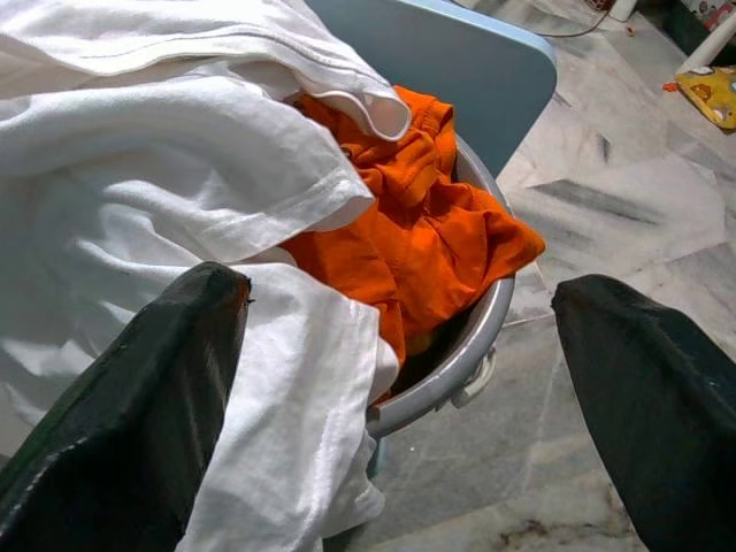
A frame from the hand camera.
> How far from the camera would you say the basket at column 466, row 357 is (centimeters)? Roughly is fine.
approx. 28 centimeters
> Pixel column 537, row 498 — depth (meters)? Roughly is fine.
approx. 0.78 meters
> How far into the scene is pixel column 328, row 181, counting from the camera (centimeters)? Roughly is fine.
approx. 23 centimeters
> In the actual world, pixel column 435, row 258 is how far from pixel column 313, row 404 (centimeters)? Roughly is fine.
approx. 16 centimeters
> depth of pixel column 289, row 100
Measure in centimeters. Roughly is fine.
approx. 28 centimeters
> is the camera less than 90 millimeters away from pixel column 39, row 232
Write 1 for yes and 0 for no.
0
